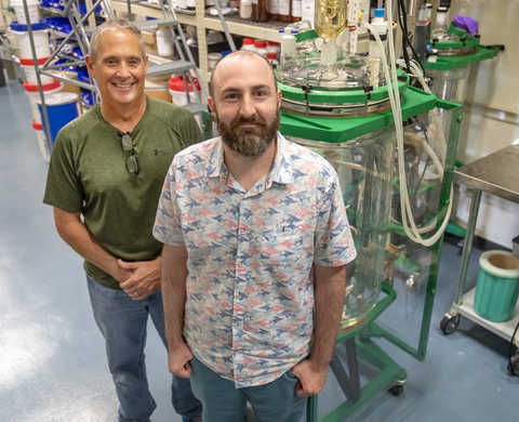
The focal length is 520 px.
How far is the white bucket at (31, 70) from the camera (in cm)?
385.9
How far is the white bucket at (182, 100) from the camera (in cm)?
321.7
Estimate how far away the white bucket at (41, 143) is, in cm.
391.2
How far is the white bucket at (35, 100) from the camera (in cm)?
385.2
